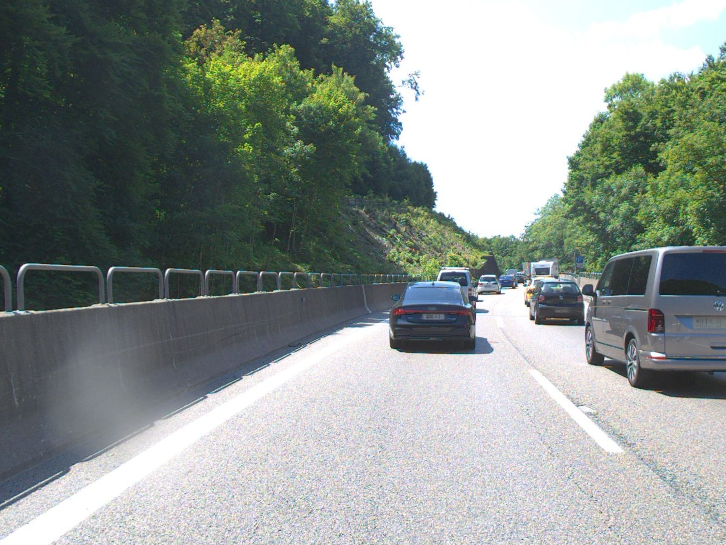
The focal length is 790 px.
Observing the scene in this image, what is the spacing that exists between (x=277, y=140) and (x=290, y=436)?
196ft

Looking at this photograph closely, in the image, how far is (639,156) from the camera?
7144cm

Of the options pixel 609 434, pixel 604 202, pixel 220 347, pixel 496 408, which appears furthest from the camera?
pixel 604 202

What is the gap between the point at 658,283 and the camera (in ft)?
33.7

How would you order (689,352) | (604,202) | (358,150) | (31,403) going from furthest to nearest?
(358,150) > (604,202) > (689,352) > (31,403)

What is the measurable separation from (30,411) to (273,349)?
9095mm

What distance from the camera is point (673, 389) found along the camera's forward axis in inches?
418

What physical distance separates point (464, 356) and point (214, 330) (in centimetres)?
548

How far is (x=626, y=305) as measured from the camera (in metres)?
11.9

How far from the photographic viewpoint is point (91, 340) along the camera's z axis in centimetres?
801

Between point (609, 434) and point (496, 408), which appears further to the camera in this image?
point (496, 408)

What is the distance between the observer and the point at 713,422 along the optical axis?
820 centimetres

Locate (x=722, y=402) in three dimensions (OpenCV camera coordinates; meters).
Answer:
(4.27, 1.47, 9.22)

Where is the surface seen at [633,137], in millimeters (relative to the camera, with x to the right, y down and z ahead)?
(24902, -11862, 71999)

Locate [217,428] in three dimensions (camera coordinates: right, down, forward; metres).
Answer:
(-1.41, 1.45, 7.83)

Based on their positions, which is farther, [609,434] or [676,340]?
[676,340]

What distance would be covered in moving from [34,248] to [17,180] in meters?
2.49

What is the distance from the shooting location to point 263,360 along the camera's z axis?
46.8 ft

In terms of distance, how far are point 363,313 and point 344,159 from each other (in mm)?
49814

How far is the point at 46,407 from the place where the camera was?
6.85m

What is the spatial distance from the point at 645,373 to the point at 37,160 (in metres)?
26.1

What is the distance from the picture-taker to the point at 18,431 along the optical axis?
20.9ft

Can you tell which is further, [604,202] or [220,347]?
[604,202]
